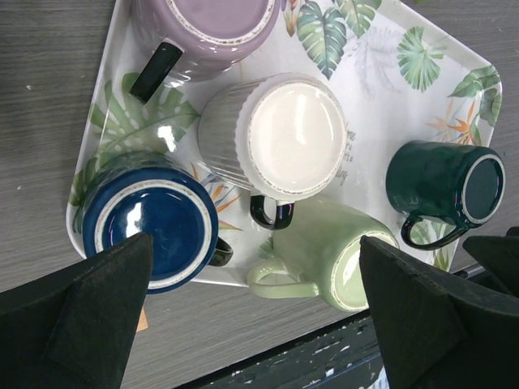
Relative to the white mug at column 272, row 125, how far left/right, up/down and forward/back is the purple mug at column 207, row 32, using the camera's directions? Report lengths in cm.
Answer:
Left 3.8cm, up 5.1cm, back 1.6cm.
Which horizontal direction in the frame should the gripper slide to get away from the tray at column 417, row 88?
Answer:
Left.
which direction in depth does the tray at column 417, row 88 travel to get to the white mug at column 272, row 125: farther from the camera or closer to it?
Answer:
Closer.
